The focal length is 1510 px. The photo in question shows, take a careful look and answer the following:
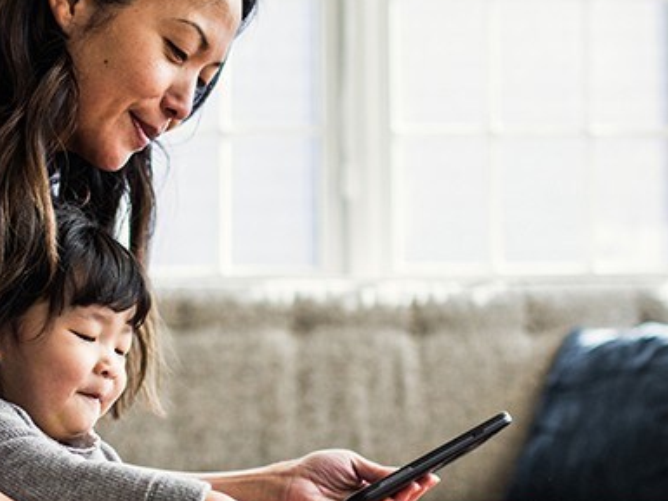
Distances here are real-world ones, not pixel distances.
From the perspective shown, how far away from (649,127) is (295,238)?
36.4 inches

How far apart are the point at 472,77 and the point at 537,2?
0.25m

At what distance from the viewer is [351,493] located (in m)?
1.53

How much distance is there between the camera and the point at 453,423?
3.01 metres

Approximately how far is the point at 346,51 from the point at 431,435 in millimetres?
1101

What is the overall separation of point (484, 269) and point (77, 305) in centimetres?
238

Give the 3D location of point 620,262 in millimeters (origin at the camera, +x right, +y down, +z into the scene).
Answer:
(713, 30, 3776)

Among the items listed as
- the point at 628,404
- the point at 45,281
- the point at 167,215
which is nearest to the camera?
the point at 45,281

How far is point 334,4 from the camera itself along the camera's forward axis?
369cm

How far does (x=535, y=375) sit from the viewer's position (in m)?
3.04

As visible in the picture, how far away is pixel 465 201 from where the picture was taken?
3.73 metres

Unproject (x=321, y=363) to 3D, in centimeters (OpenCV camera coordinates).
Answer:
(-2, 23, 303)

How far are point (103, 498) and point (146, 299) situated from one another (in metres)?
0.39

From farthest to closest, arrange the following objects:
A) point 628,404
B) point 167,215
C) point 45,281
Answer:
point 167,215, point 628,404, point 45,281

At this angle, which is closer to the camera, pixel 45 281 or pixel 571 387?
pixel 45 281

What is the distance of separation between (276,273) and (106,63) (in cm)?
229

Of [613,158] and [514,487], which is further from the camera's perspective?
[613,158]

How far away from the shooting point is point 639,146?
12.4ft

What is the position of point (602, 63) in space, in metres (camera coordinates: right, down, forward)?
(0.67, -0.47, 3.77)

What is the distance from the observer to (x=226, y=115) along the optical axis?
3.67m

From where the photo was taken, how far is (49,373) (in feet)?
4.58

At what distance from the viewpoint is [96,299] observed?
4.61 feet
